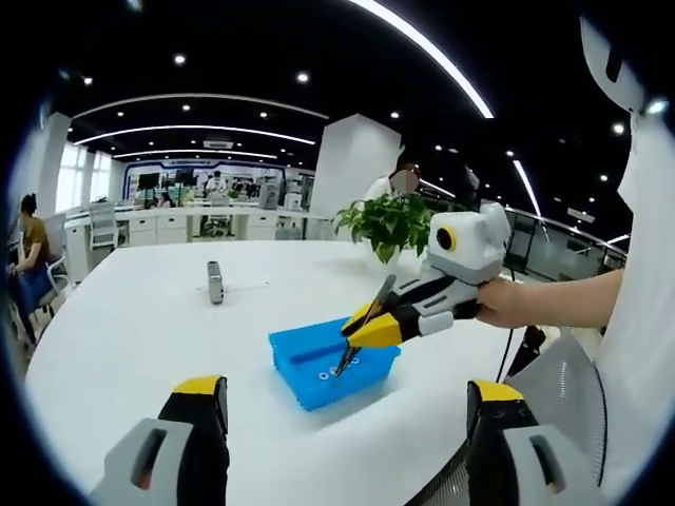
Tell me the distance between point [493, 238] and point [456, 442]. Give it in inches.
10.0 inches
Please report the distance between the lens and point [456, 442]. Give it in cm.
20.4 centimetres
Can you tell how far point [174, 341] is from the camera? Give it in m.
0.286 metres
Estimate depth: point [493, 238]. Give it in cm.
17.6 centimetres
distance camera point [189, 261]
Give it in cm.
63.7 centimetres
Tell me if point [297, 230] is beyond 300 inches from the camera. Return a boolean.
false
